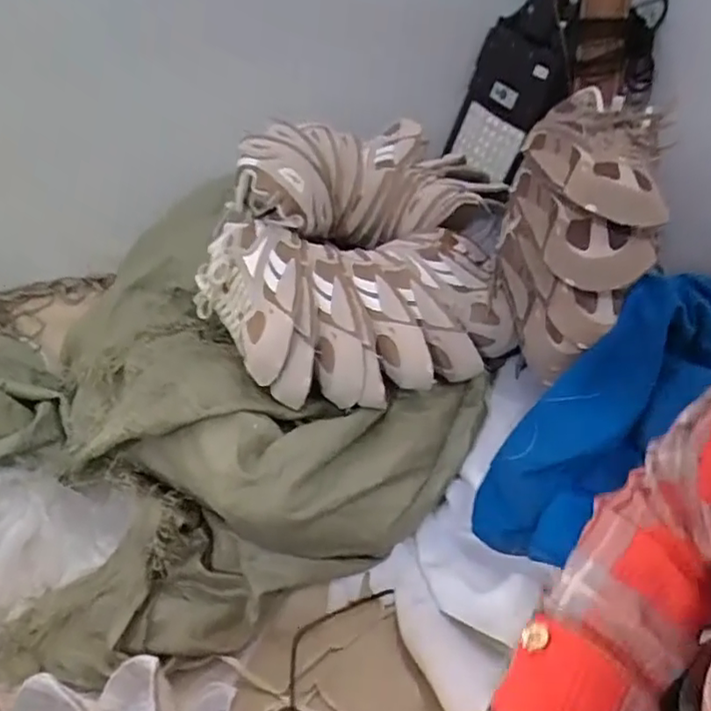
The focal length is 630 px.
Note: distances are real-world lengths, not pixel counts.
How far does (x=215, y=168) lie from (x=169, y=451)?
579 mm

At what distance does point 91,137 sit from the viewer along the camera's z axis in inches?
47.68

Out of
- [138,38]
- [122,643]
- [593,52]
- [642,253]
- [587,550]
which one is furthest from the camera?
[593,52]

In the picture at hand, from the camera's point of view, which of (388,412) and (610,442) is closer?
(610,442)

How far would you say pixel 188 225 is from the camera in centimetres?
132.7

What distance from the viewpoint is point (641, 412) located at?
72.0 centimetres

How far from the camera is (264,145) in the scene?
81.6 centimetres

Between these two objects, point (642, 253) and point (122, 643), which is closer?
point (642, 253)

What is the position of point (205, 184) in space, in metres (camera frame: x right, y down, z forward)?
(-0.284, -0.324, 1.191)

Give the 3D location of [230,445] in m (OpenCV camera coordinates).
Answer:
(-0.146, 0.105, 0.733)

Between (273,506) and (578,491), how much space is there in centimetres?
34.8

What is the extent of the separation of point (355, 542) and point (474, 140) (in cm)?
99.1

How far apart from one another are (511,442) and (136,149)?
2.941 ft

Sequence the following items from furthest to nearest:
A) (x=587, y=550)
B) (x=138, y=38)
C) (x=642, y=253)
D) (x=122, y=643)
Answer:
(x=138, y=38), (x=122, y=643), (x=642, y=253), (x=587, y=550)

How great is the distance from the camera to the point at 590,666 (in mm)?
276

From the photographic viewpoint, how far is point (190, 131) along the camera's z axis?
1060 millimetres

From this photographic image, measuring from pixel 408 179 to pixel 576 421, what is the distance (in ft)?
1.46

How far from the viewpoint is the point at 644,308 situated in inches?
28.14

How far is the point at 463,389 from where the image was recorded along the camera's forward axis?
2.746 feet

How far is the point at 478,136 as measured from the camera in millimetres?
1381

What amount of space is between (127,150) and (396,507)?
0.88m

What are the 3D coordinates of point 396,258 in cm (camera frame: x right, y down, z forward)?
(5.4, -12.9, 83.8)

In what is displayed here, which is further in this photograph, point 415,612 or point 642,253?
point 415,612
